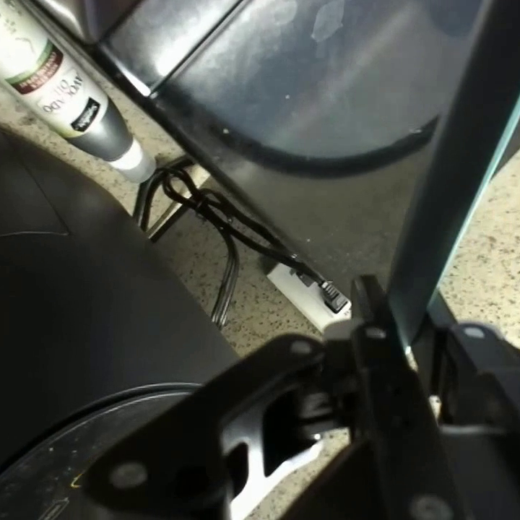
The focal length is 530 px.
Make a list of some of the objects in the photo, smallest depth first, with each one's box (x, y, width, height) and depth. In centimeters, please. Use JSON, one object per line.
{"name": "white power strip", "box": [267, 264, 84, 68], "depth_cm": 51.8}
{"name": "black power cord", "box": [133, 161, 196, 167], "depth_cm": 56.2}

